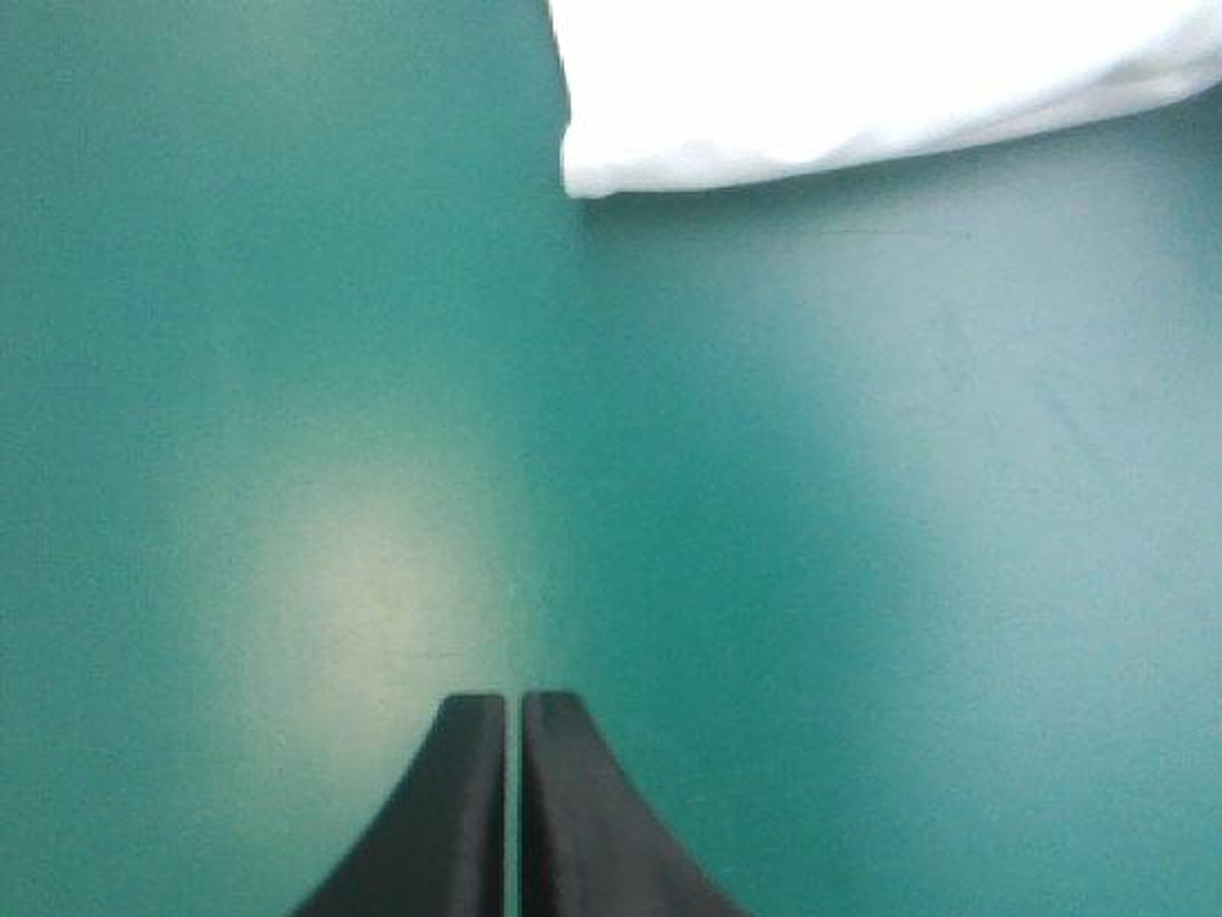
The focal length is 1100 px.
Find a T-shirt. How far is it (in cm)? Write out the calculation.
Location: (850, 88)
Edge pixels: (569, 99), (1185, 99)
Size in pixels = 1185 − 569 = 616 px
Real size ≈ 13.3 cm
Depth = focal length × real size / size in pixels = 1100 × 13.3 / 616 = 23.8 cm
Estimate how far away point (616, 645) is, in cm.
27.7
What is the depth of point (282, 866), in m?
0.30
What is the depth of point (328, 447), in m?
0.29
